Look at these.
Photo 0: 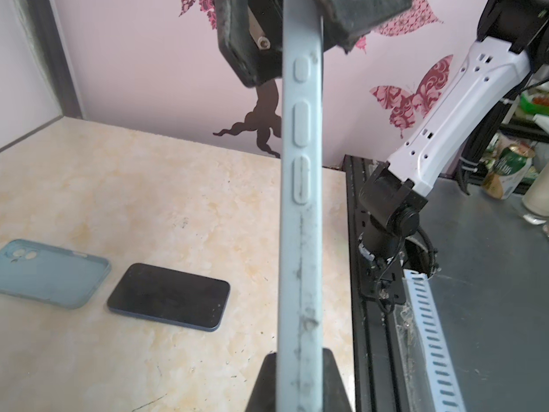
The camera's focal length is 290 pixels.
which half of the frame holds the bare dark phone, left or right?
left
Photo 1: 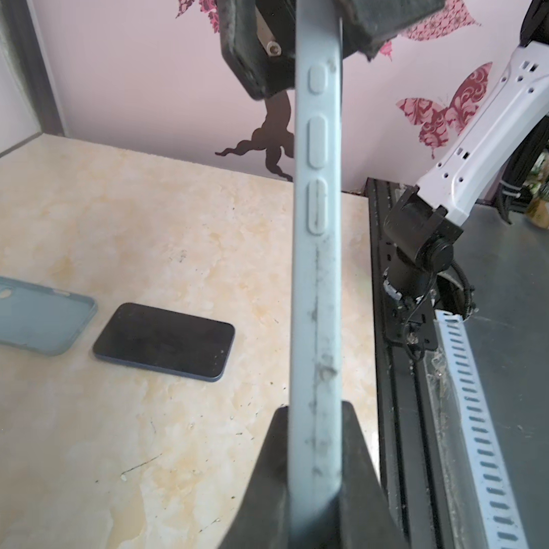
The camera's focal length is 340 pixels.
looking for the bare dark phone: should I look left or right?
left
